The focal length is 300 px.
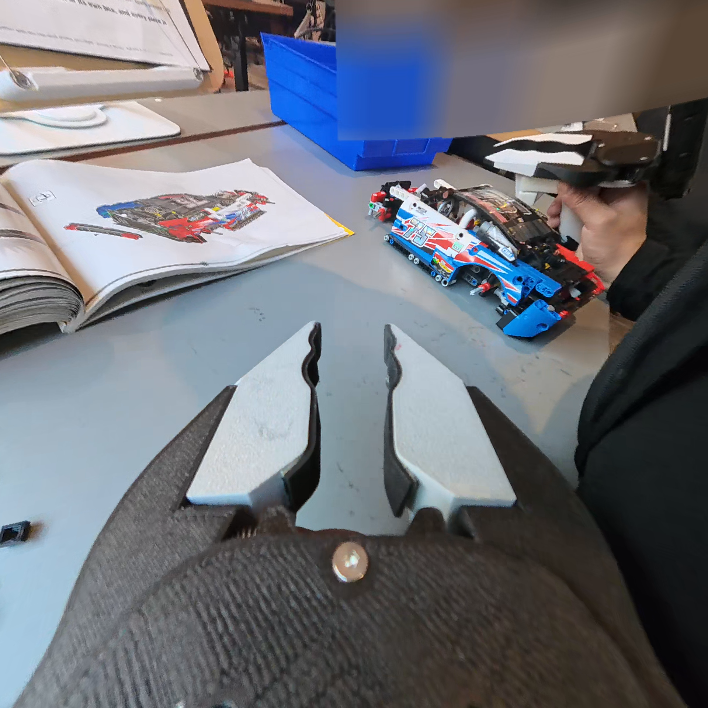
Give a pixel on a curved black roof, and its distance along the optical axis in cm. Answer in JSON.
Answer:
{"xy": [503, 209], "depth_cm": 28.7}

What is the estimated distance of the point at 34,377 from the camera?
173 mm

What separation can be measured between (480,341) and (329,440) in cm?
16.6

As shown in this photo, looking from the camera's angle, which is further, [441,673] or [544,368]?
[544,368]

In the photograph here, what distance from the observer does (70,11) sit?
0.28m

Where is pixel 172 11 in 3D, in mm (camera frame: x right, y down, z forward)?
(-216, -407, 353)

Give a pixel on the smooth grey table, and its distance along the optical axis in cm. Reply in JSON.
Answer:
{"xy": [214, 344], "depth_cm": 21.2}

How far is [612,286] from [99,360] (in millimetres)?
496

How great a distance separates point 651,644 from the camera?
13.4 cm

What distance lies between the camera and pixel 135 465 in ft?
0.51

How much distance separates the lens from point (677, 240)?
318mm

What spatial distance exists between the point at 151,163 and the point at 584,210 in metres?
0.50

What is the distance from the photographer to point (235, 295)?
0.805 feet

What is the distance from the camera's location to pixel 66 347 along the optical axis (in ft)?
0.62

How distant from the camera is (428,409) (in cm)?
8.5

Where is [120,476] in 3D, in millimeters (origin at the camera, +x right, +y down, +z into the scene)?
(-118, 62, 150)

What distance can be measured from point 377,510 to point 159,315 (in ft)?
0.66

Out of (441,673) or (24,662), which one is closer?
(441,673)

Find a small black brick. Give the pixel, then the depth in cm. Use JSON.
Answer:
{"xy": [15, 531], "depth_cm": 12.8}

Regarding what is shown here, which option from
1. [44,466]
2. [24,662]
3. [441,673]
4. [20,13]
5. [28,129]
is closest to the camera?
[441,673]
